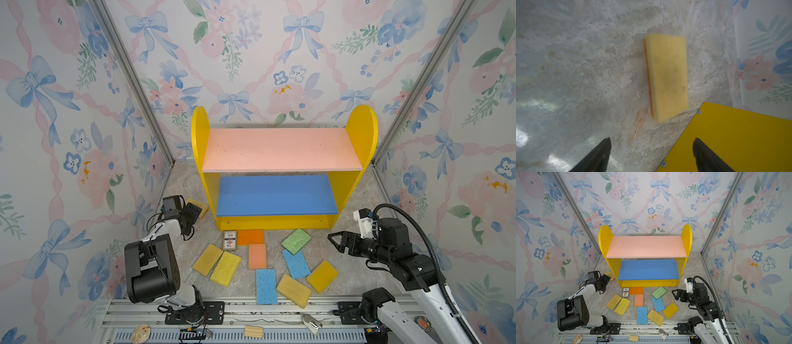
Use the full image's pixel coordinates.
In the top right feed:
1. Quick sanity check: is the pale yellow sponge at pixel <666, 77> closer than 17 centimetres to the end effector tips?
yep
